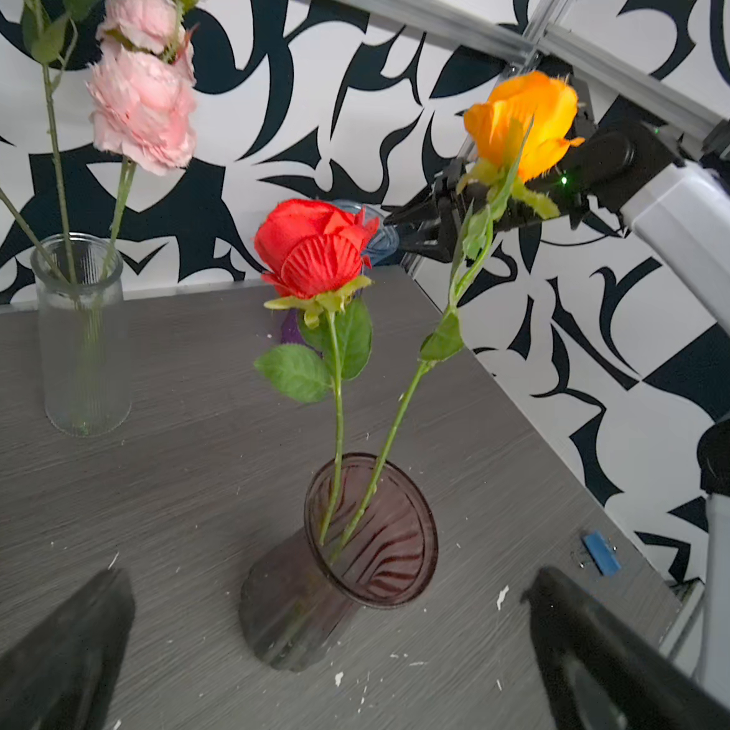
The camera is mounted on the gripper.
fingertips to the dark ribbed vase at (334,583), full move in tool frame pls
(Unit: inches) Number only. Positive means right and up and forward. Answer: [0.3, -5.4, 4.2]
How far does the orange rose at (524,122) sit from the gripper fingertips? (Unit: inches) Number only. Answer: 11.6
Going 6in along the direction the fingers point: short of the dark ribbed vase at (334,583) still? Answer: No.
